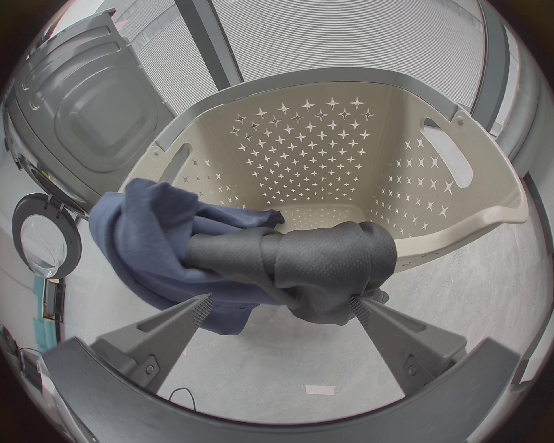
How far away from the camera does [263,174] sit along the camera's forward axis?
36.3cm

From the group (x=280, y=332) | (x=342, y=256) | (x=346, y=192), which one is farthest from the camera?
(x=346, y=192)

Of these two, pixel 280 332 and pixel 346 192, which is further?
pixel 346 192

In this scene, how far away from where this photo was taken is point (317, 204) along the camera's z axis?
45.5 cm

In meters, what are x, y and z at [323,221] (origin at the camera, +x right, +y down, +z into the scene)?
(0.136, 0.003, 0.431)

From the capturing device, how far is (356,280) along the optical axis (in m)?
0.075

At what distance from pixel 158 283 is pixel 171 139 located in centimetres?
21.1

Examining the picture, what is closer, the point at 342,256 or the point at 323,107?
the point at 342,256

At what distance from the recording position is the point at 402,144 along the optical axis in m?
0.186

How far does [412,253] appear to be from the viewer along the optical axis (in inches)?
2.60

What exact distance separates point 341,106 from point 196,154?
264 mm

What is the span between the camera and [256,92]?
19.8 cm

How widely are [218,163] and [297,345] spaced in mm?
457

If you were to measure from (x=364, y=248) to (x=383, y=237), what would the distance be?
1.4cm

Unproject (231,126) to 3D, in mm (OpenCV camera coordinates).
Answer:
(-88, -182, 252)

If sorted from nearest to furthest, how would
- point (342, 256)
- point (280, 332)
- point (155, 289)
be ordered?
point (342, 256) < point (155, 289) < point (280, 332)

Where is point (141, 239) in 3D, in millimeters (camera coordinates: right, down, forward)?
(-83, 11, 72)

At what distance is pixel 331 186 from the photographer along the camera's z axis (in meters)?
0.374

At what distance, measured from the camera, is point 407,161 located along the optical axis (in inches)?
7.30

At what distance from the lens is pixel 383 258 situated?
0.070 meters

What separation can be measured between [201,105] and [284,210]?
14.09 inches

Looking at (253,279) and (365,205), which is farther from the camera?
(365,205)

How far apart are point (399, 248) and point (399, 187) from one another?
0.747ft
